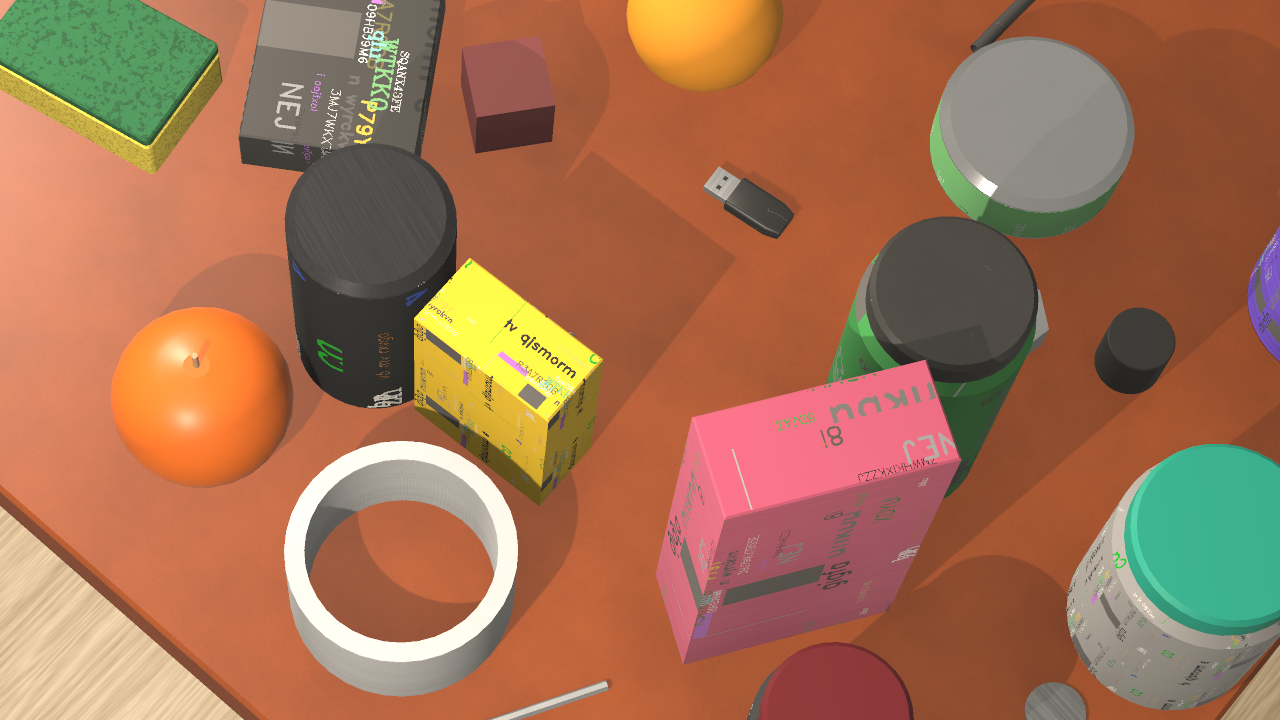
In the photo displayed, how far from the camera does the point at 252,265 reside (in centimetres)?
123.0

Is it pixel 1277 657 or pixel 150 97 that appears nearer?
pixel 150 97

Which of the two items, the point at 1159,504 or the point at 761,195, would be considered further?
the point at 761,195

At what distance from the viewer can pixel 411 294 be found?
1107mm

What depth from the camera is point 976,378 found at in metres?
1.077

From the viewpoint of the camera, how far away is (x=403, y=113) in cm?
123.2

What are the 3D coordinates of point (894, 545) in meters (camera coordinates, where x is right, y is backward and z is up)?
(0.097, -1.102, -0.071)

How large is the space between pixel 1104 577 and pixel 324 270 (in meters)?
0.324

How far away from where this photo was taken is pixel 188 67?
122.6 cm

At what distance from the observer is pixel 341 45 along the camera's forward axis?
124.2 cm

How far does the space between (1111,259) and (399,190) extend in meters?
0.333

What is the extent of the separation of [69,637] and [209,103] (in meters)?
0.904

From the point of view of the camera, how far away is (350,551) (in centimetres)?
118.4

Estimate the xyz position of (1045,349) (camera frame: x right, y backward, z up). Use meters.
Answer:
(0.174, -1.240, 0.005)

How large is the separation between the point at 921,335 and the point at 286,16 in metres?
0.341

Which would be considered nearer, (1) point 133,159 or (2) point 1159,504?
(2) point 1159,504

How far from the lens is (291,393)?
1.167 m
